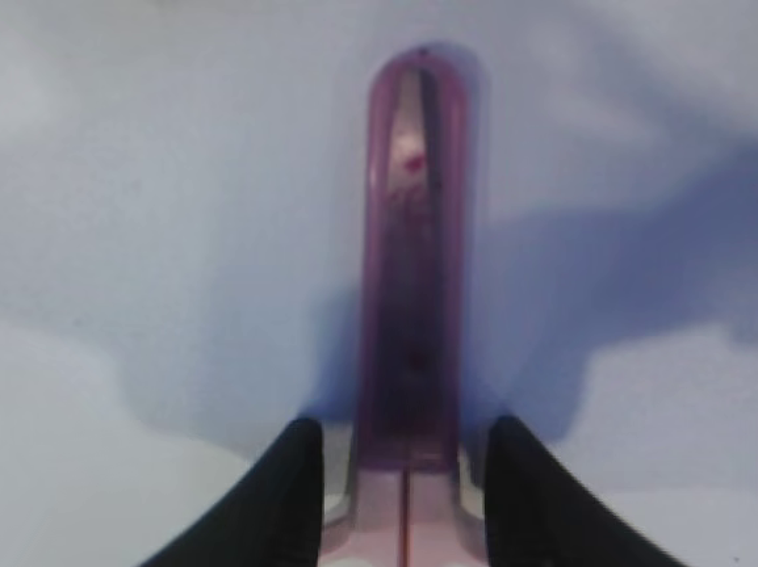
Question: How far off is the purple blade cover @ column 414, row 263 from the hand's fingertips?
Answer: About 4 cm.

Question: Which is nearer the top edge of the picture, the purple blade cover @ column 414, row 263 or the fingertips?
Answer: The purple blade cover @ column 414, row 263.

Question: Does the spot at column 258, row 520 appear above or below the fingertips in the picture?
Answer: Below.

